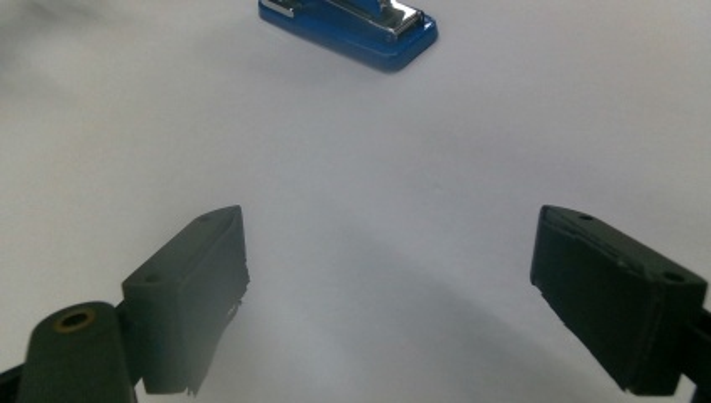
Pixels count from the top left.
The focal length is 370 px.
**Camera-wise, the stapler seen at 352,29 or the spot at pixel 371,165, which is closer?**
Pretty sure it's the spot at pixel 371,165.

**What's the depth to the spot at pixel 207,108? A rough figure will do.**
Its depth is about 22cm.

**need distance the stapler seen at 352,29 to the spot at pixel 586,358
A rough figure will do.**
~20cm

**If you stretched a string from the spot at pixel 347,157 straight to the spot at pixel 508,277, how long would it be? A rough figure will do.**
The distance is about 9cm.

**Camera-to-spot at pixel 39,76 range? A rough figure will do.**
Looks like 26cm.

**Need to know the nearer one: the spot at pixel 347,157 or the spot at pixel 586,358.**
The spot at pixel 586,358, I think.

